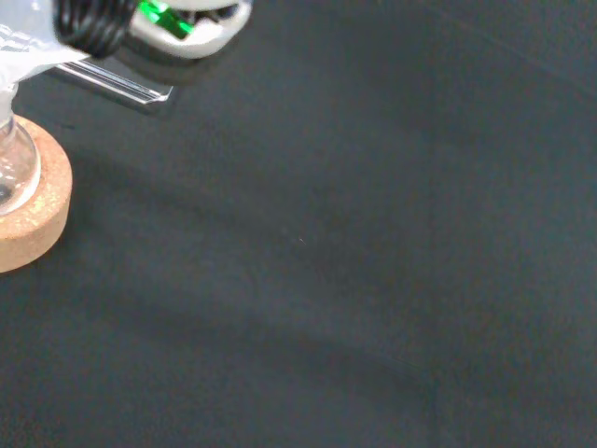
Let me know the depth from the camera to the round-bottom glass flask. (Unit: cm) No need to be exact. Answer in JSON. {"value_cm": 26}
